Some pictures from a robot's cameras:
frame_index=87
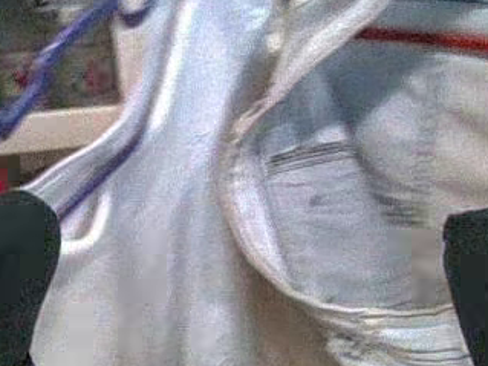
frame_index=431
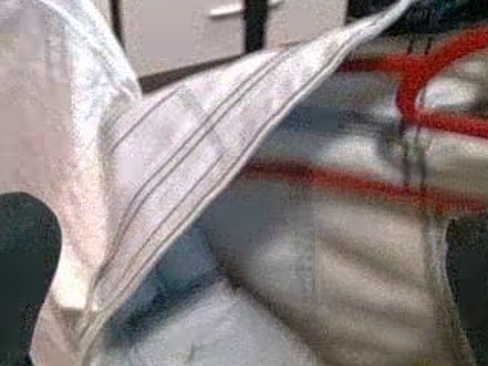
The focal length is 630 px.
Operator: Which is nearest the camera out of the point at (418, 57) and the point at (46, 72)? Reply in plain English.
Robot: Pretty sure it's the point at (418, 57).
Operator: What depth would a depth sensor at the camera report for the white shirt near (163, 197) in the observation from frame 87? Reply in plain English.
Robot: The depth is 338 mm.
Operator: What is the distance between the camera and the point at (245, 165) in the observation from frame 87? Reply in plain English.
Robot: Its depth is about 335 mm.
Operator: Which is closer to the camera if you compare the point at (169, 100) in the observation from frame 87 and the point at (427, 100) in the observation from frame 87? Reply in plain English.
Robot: Should be the point at (169, 100) in the observation from frame 87.
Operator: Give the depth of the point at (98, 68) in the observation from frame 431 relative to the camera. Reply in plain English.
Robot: About 404 mm from the camera.
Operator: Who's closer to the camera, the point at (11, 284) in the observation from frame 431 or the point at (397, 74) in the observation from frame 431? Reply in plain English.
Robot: I'd say the point at (11, 284) in the observation from frame 431.
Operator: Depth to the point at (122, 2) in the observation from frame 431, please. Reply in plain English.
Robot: Somewhere near 1098 mm.
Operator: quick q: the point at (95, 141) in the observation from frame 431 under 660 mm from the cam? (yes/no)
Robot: yes
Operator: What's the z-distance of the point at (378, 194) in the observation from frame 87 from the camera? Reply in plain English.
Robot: 407 mm.
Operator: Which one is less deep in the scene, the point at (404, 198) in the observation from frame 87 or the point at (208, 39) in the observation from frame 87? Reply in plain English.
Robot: I'd say the point at (208, 39) in the observation from frame 87.
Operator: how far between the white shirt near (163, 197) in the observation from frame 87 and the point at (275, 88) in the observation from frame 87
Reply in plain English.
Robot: Roughly 84 mm.
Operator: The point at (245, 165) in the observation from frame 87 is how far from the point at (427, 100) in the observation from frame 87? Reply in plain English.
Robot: I'd say 118 mm.
